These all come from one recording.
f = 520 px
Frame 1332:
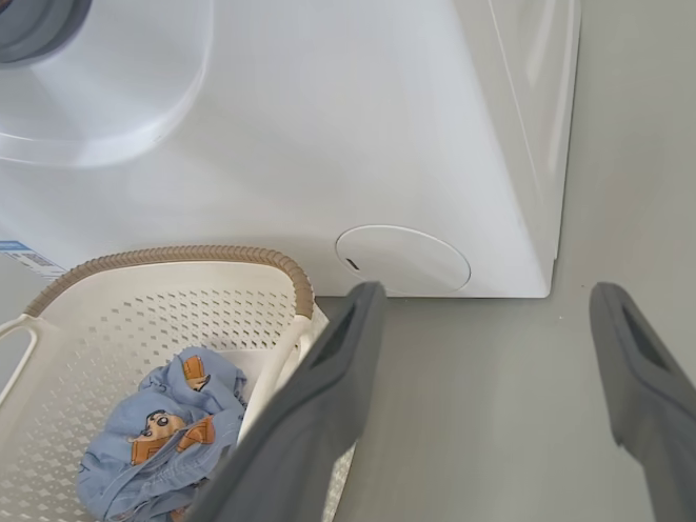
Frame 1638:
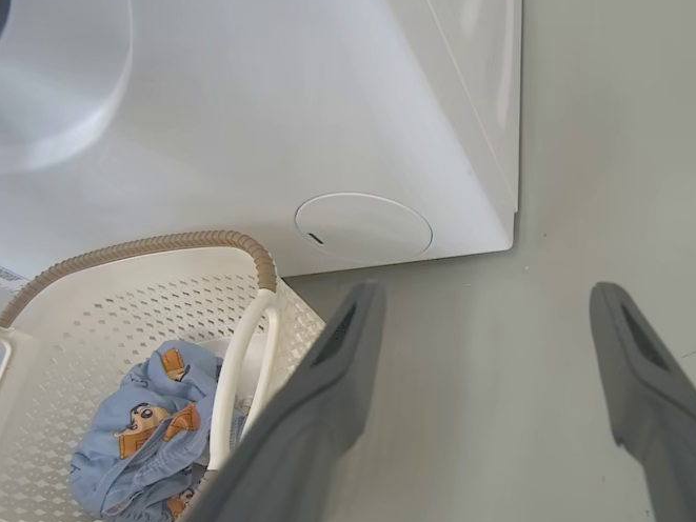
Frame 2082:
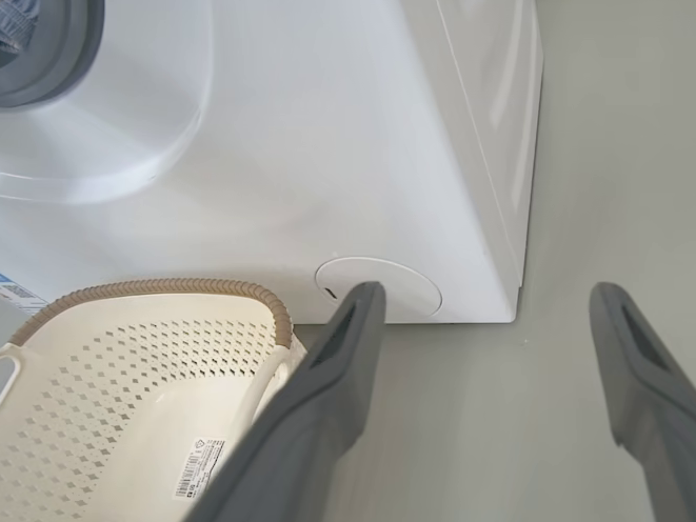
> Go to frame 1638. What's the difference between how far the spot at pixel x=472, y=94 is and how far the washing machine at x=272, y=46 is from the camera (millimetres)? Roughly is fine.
67 mm
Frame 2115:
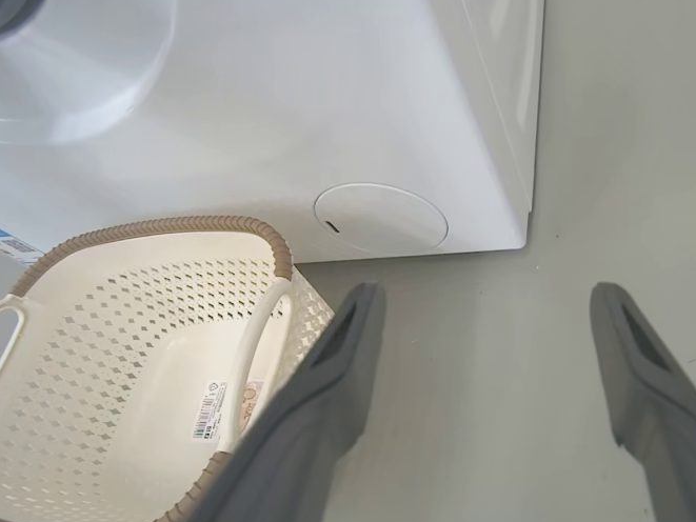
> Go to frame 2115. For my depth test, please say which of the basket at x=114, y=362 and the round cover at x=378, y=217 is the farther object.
The basket
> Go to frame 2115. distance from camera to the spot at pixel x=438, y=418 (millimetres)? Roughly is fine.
404 mm
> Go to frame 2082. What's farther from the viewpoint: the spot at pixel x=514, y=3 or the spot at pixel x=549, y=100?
The spot at pixel x=549, y=100
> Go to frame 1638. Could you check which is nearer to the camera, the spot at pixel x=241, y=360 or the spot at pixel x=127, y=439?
The spot at pixel x=241, y=360
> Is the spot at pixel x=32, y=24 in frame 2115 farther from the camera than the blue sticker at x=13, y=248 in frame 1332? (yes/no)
No
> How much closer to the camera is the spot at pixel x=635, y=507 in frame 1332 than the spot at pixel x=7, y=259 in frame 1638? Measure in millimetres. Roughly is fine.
260 mm
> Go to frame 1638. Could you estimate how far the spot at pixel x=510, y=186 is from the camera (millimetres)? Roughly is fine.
402 mm
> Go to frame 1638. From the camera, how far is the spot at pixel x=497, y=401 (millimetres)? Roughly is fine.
379 mm
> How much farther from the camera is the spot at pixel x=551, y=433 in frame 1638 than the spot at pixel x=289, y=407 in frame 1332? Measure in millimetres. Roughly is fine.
273 mm
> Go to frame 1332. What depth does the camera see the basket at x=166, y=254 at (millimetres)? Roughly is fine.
461 mm
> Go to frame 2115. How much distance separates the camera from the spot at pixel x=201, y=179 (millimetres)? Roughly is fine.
419 mm
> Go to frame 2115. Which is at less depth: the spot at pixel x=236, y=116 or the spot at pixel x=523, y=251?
The spot at pixel x=236, y=116
